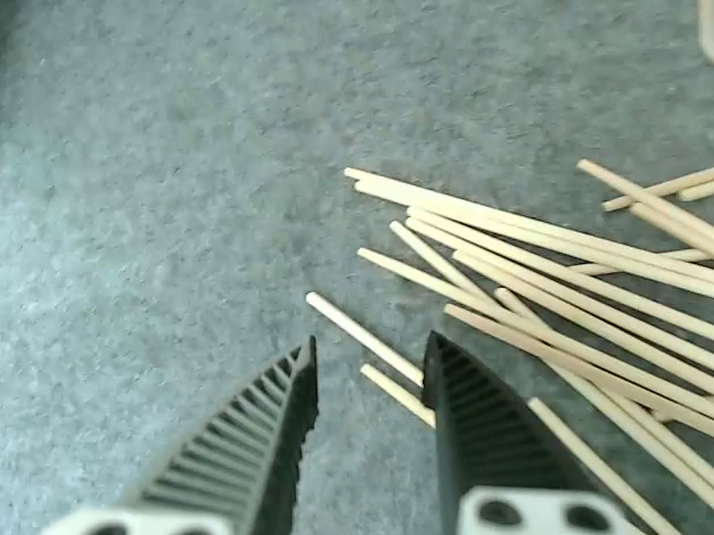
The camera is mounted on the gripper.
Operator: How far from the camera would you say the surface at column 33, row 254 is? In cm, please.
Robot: 30.9 centimeters.
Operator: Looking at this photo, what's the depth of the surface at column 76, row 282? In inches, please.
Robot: 11.6 inches.
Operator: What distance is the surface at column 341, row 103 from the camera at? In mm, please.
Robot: 290 millimeters.
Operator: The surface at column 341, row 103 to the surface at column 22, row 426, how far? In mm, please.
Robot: 245 millimeters.
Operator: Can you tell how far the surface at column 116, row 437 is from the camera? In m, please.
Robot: 0.258 meters.
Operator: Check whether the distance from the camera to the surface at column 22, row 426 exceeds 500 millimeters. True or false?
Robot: False.
